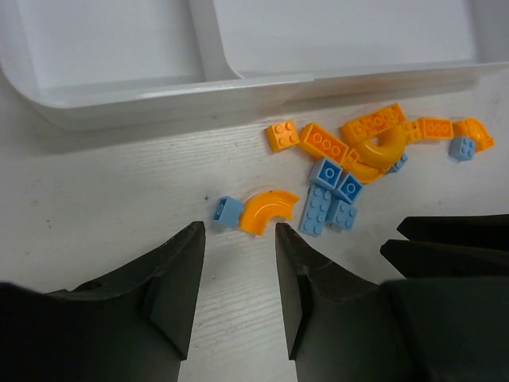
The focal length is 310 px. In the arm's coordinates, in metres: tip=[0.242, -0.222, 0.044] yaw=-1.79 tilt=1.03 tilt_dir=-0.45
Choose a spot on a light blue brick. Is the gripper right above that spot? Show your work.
Light blue brick: pixel (227, 210)
Where the gripper would land: (222, 229)
Error right in the picture ≈ -0.001 m
Error up in the picture ≈ 0.011 m
Picture right, in the arm's axes = (cos(yaw), sin(yaw)) = (cos(-1.79), sin(-1.79)) = (-0.217, -0.976)
Picture up, in the arm's axes = (-sin(yaw), cos(yaw)) = (0.976, -0.217)
Move = error right · picture right + error up · picture up = -0.001 · (-0.217, -0.976) + 0.011 · (0.976, -0.217) = (0.011, -0.001) m
New position = tip + move = (0.242, -0.222) + (0.011, -0.001) = (0.253, -0.223) m
Length of the move = √(0.011² + (-0.001)²) = 0.011 m
Lined up (within 0.02 m)? 0.011 < 0.02, so yes
